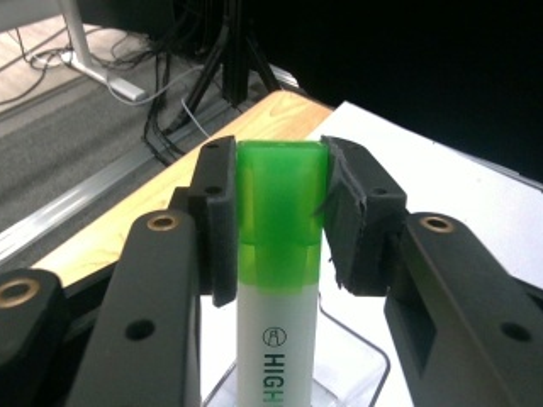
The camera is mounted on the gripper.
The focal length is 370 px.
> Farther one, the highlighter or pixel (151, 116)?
pixel (151, 116)
